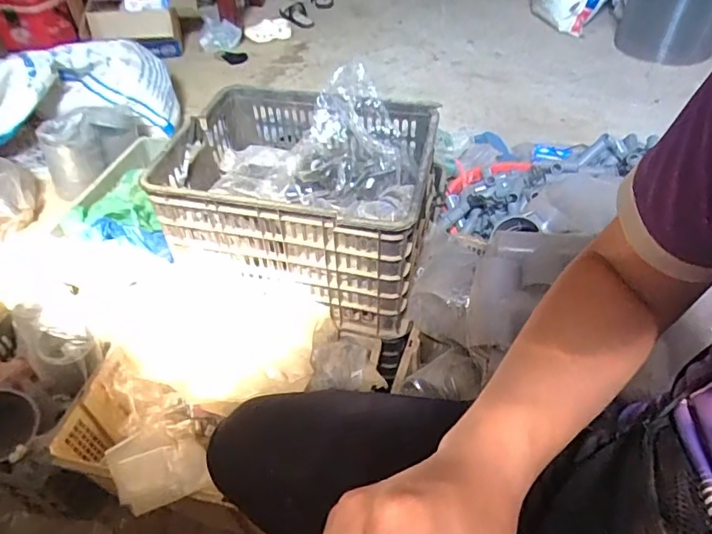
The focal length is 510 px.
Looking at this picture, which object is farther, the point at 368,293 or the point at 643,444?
the point at 368,293

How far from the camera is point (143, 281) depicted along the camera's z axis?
111.5cm

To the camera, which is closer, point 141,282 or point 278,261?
point 278,261

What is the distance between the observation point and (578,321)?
1.138 feet

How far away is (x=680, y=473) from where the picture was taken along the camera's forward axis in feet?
1.12

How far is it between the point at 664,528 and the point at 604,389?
0.271 feet

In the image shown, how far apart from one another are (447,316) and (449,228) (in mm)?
328

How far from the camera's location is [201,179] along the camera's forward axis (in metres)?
0.97

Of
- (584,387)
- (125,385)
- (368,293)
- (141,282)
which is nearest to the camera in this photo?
(584,387)

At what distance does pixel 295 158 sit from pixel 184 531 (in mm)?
712

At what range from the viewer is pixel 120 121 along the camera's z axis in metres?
1.62

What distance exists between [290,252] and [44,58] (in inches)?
58.62

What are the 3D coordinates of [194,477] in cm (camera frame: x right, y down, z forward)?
(-23.6, 30.8, 74.8)

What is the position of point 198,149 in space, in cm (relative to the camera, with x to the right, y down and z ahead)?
(-30.1, -22.4, 97.7)

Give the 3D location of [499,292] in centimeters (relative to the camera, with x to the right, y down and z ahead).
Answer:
(22.4, 4.0, 79.7)

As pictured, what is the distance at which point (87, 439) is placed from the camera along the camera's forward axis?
0.88 meters

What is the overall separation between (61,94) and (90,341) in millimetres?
1253

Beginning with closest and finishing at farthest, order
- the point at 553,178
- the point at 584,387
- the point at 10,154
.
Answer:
the point at 584,387 → the point at 553,178 → the point at 10,154

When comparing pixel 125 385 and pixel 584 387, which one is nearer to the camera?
pixel 584 387

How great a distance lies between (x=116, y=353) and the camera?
3.080ft

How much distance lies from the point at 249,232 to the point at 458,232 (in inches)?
20.83

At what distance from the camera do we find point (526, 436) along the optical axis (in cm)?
26.6

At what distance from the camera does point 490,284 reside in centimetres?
80.8
